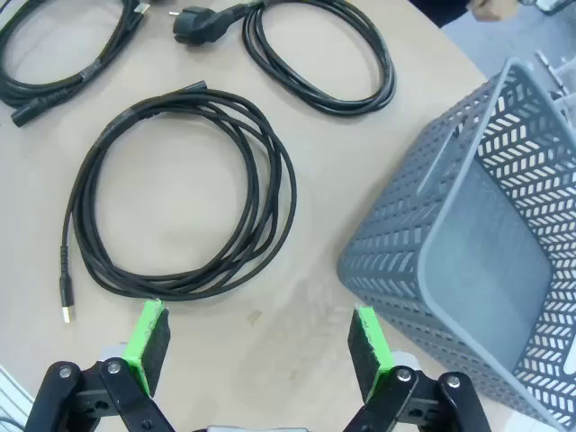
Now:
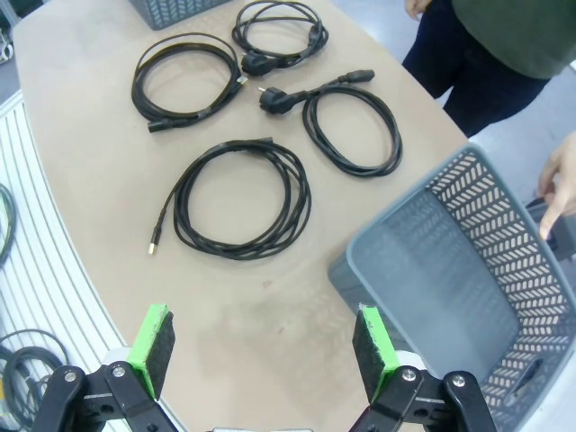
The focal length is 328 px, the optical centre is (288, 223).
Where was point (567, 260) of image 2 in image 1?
hidden
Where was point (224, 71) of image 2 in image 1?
[113, 4]
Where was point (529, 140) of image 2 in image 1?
[468, 45]
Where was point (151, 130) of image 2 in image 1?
[19, 122]
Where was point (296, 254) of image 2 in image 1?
[286, 259]
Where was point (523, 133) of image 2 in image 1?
[460, 38]
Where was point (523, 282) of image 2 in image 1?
[563, 224]
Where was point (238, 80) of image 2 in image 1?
[136, 10]
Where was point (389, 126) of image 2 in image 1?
[369, 40]
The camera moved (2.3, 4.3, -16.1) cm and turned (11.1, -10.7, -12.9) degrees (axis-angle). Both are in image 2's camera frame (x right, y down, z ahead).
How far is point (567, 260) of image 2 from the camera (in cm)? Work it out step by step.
Same point in image 1: hidden, so can't triangulate
Depth by eye ≈ 140.5 cm
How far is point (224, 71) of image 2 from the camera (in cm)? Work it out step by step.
Same point in image 1: (113, 4)
Lens distortion: too large to triangulate
Depth by eye ≈ 47.0 cm
